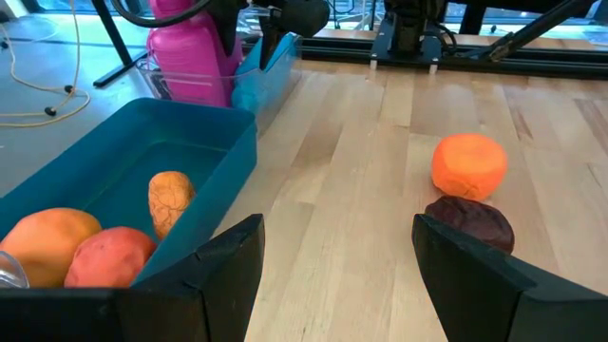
The teal bin @ x=205, y=151 lies at roughly 42.5 centimetres from the camera.
To bring the tool in line with the teal bin @ x=205, y=151, nudge it left.
